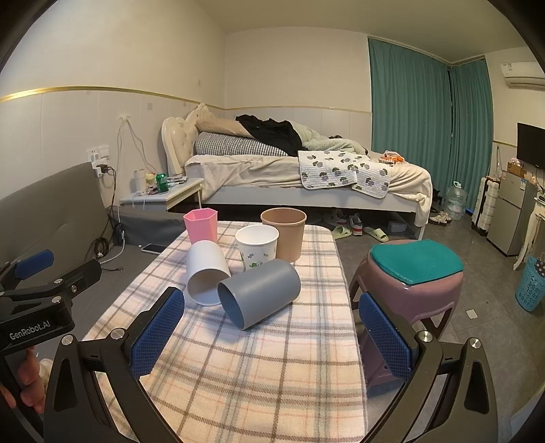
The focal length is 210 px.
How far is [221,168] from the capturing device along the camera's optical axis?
1.48 meters

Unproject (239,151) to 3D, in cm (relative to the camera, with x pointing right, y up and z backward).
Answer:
(-26.2, 61.4, -156.8)

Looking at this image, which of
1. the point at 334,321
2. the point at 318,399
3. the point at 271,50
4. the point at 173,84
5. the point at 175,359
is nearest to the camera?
the point at 318,399

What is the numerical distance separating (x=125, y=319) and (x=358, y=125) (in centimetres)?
312.6

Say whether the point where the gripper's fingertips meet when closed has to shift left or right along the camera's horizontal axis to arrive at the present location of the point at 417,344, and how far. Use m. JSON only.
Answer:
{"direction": "right", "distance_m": 0.054}

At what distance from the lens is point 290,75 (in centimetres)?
233.5

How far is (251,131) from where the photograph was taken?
5.274ft

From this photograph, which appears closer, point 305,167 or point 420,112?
point 305,167

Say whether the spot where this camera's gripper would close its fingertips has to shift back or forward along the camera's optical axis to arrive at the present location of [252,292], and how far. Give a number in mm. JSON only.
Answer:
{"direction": "forward", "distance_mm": 118}

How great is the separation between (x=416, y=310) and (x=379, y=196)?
3.795 feet

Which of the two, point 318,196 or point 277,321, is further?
point 318,196

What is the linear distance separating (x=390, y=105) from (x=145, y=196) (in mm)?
3197

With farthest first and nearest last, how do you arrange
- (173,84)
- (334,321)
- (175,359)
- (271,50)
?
(271,50)
(173,84)
(334,321)
(175,359)

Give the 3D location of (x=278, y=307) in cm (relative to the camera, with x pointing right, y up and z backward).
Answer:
(0.9, -10.7, -27.3)

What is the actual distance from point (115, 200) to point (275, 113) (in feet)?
7.68

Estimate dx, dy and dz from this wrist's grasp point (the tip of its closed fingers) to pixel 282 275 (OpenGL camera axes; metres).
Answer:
(0.012, -0.026, -0.149)

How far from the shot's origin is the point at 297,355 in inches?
8.74

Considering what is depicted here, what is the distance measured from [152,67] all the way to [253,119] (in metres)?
1.02

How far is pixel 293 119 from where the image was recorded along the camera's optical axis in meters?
2.60

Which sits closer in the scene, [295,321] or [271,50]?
[295,321]

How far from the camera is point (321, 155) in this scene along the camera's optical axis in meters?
1.46

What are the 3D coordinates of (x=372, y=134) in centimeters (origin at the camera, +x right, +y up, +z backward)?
(142.9, 134.6, -254.7)

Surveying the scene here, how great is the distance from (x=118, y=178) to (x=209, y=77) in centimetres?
182.8

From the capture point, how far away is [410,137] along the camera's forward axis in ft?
8.07

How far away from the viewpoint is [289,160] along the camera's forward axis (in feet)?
4.74

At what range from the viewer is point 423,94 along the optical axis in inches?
82.99

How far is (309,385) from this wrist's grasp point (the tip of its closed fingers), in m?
0.15
